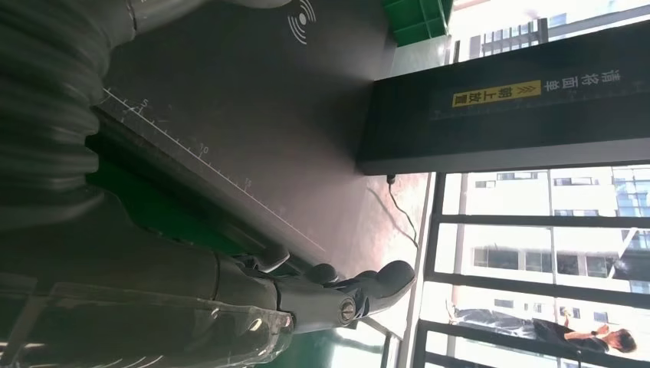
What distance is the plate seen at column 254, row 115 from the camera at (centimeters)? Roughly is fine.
About 29 centimeters from the camera.
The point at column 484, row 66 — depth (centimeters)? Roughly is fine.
Somewhere near 42 centimeters.
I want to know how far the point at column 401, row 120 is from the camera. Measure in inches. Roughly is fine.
17 inches or so.
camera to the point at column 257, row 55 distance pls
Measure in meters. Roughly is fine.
Its depth is about 0.30 meters.
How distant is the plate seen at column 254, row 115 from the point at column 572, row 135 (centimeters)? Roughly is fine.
Approximately 31 centimeters.
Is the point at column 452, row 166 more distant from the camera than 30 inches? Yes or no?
No.
